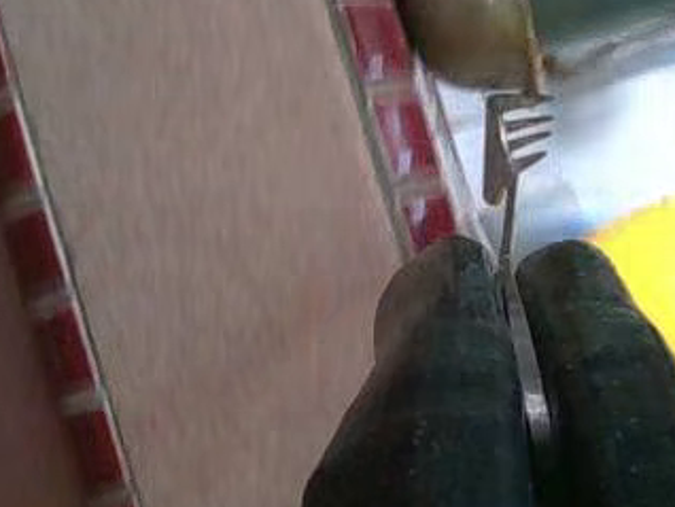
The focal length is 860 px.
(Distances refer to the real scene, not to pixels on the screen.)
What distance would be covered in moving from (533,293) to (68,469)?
13.3cm

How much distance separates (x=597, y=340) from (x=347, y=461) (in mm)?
24

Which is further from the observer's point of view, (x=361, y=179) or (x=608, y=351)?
(x=361, y=179)

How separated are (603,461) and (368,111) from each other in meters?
0.11

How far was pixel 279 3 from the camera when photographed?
0.16 metres

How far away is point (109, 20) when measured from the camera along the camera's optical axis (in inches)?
6.73

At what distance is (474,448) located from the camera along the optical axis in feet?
0.20

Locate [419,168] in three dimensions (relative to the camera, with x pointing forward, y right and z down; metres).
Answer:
(0.162, 0.016, -0.016)

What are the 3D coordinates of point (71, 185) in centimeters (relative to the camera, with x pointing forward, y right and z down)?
(17.4, -5.2, -1.3)

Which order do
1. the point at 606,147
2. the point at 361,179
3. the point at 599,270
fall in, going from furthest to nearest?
1. the point at 606,147
2. the point at 361,179
3. the point at 599,270

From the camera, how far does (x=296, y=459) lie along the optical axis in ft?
0.54

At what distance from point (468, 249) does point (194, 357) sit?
0.09 meters

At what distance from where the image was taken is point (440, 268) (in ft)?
0.29

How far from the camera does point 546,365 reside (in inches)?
2.82

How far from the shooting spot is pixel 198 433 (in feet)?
0.56

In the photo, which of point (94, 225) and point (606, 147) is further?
point (606, 147)

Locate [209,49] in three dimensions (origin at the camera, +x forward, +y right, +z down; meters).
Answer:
(0.167, -0.024, -0.039)

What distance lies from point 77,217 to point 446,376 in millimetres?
124

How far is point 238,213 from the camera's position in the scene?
6.57 inches

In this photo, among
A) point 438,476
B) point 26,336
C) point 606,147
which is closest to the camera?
point 438,476

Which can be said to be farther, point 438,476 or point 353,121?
point 353,121

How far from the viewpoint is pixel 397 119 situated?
16.2cm

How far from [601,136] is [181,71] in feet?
1.94
